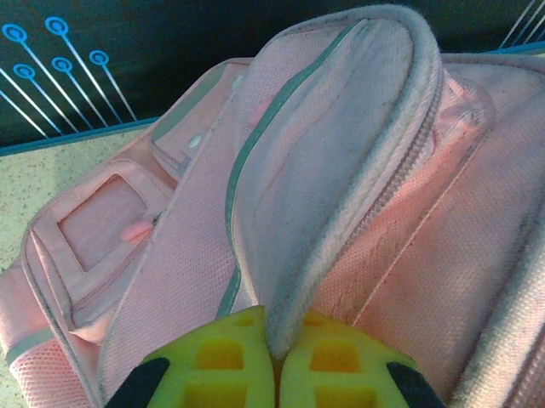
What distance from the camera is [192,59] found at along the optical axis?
1.181ft

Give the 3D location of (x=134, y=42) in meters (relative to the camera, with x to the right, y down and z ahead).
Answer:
(-0.137, -0.161, 0.327)

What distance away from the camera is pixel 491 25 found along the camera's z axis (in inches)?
16.40

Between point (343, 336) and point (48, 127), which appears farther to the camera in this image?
point (48, 127)

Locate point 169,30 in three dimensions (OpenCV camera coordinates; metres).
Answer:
(-0.101, -0.171, 0.324)

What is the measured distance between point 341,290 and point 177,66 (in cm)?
34.6

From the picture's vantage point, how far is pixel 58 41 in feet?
1.011

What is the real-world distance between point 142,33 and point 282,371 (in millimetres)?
352

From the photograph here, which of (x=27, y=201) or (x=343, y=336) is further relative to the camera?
(x=27, y=201)

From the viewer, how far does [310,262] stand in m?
0.071

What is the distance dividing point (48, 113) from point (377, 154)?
0.426 metres

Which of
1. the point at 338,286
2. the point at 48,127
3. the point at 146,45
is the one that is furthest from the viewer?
the point at 48,127

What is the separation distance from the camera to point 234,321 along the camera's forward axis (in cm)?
7.9

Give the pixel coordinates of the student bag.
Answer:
(170,255)

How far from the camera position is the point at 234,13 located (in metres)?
0.325

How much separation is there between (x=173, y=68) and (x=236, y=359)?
36.4cm

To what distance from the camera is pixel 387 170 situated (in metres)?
0.073

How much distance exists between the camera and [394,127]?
2.88 inches
